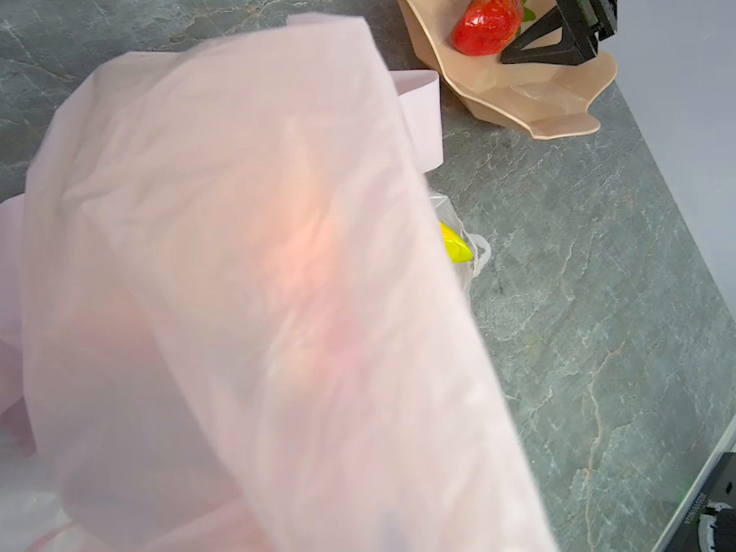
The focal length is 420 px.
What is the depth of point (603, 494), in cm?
34.9
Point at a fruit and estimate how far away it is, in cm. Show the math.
Location: (487, 27)
Edges: (468, 6), (514, 35)
Size in the image = √((514 - 468)² + (35 - 6)²) = 54 px
Physical size ≈ 4.9 cm
Distance = focal length × physical size / size in the image = 420 × 4.9 / 54 = 38.1 cm
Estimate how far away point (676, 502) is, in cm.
38.9
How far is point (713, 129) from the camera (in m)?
0.51
